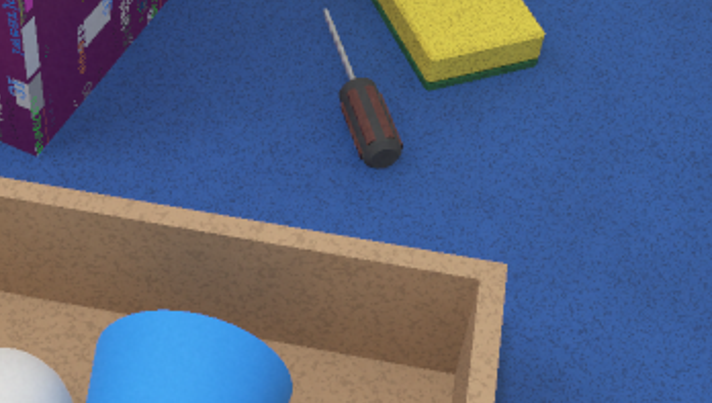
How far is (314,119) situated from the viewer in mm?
754

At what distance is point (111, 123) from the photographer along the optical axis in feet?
2.426

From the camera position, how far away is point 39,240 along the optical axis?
623 millimetres

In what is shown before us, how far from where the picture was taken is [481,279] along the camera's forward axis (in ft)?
1.962

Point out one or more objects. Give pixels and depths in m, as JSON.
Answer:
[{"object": "screwdriver", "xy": [367, 115], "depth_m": 0.730}]
